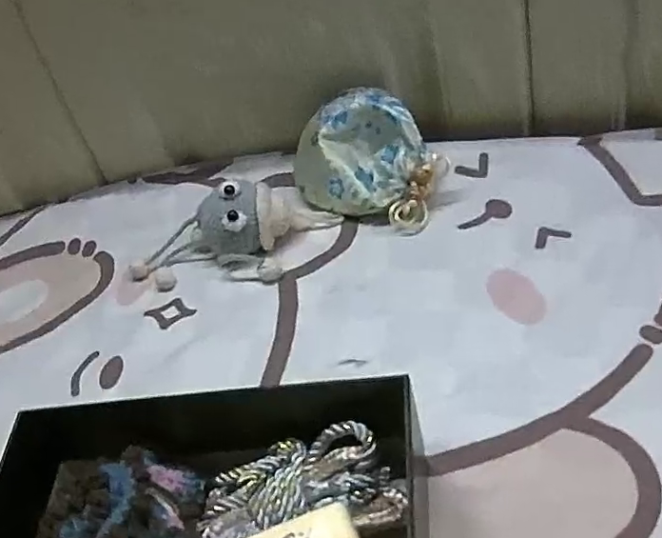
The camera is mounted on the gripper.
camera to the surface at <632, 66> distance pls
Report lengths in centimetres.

~45 centimetres

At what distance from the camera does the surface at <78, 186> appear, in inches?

~23 inches

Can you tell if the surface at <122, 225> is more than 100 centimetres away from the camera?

no

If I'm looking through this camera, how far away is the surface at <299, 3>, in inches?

~18 inches

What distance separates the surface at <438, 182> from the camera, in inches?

~18 inches

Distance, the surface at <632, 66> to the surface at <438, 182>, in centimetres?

~16 centimetres

